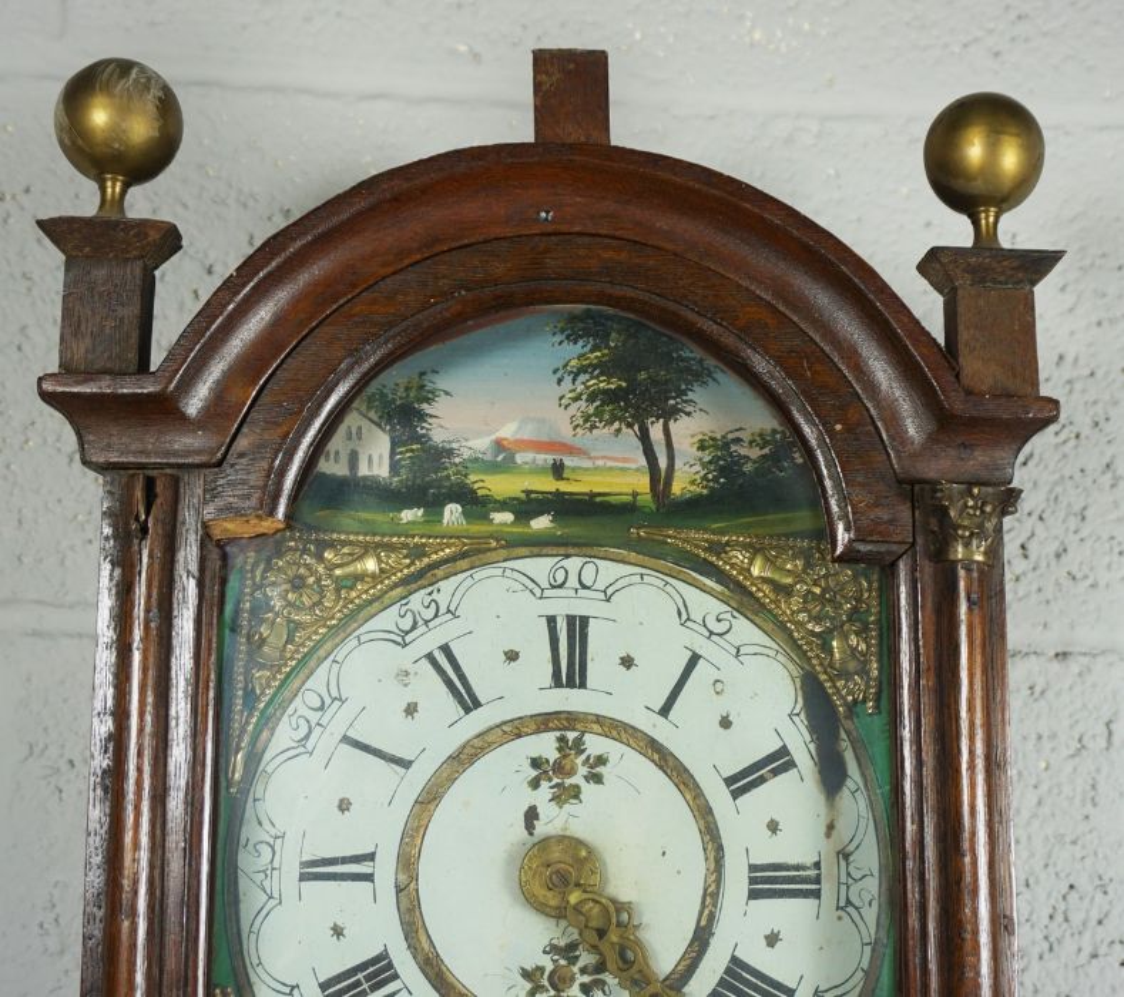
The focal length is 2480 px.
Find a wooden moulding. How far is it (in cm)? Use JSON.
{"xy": [624, 244], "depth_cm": 100.7}
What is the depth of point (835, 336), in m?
1.003
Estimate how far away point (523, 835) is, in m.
0.989
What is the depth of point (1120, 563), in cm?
117.4
